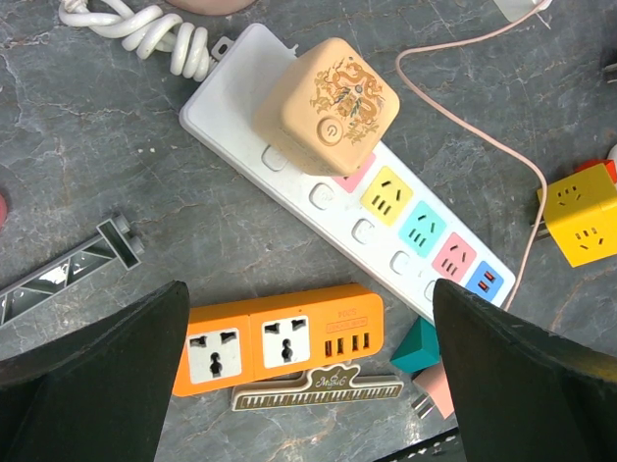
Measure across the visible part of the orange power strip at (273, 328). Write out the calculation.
Real size ≈ 5.5 cm
Opposite edges: (267, 297), (283, 374)
Size in pixels = √((283 - 267)² + (374 - 297)²) = 79 px
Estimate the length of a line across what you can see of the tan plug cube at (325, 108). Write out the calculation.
Real size ≈ 6.2 cm
Opposite edges: (284, 74), (374, 147)
Size in pixels = √((374 - 284)² + (147 - 74)²) = 116 px
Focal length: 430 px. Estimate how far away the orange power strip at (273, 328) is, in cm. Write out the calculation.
Distance from the camera = focal length × real size / size in pixels = 430 × 5.5 / 79 = 29.9 cm
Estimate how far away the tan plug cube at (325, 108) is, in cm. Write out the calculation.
Distance from the camera = focal length × real size / size in pixels = 430 × 6.2 / 116 = 23.0 cm
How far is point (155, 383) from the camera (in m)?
0.116
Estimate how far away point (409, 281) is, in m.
0.328
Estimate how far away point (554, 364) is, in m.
0.076
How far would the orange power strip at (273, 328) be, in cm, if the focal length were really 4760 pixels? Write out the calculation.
Distance from the camera = focal length × real size / size in pixels = 4760 × 5.5 / 79 = 331.4 cm
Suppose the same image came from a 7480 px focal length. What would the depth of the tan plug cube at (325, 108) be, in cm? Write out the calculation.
Distance from the camera = focal length × real size / size in pixels = 7480 × 6.2 / 116 = 399.8 cm
